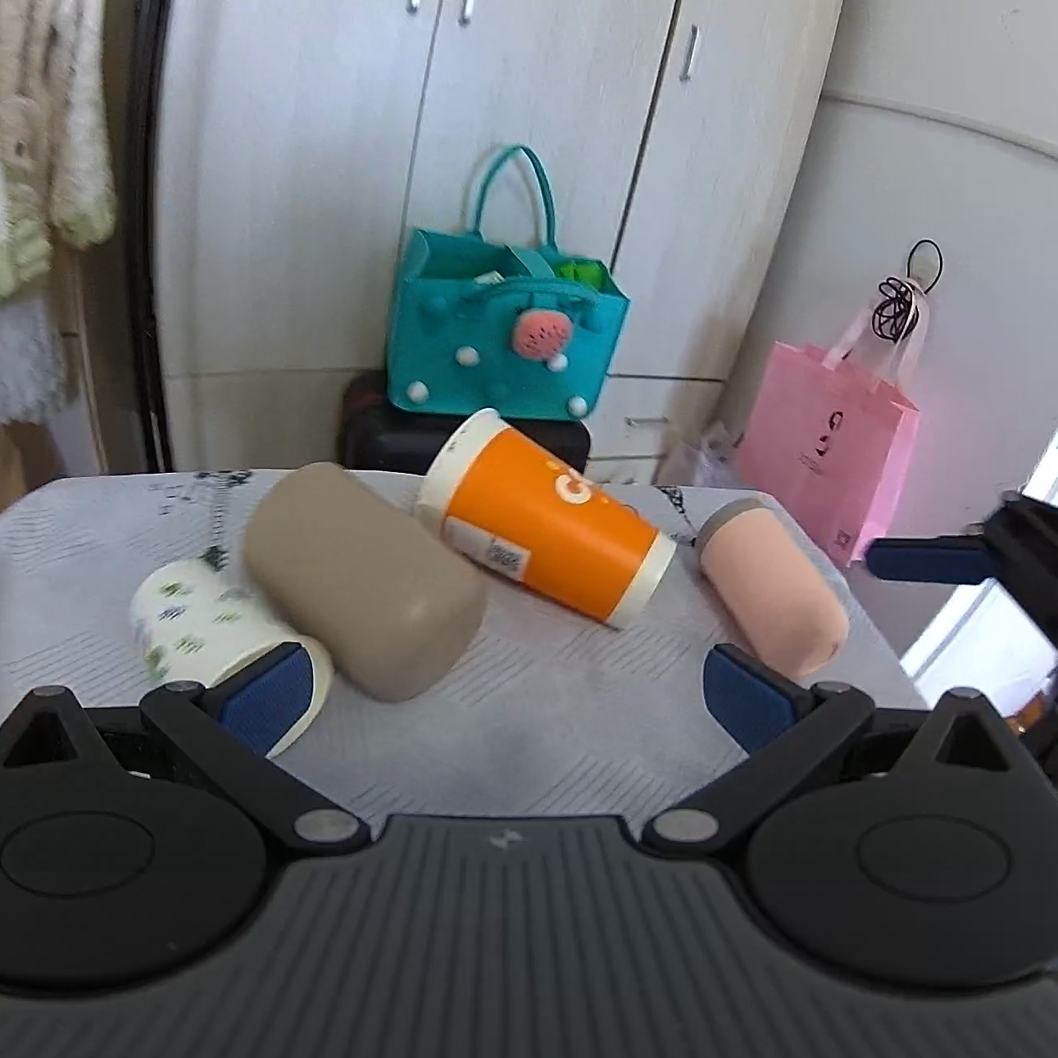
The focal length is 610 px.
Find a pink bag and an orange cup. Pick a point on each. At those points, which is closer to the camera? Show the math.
Pink bag: at (833, 430), depth ≈ 83.1 cm
Orange cup: at (496, 497), depth ≈ 31.5 cm
Compare the depths: 31.5 < 83.1
Answer: orange cup
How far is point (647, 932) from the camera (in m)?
0.04
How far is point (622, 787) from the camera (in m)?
0.26
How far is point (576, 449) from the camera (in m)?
0.85
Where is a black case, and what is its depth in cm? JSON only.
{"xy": [378, 434], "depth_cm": 75.6}
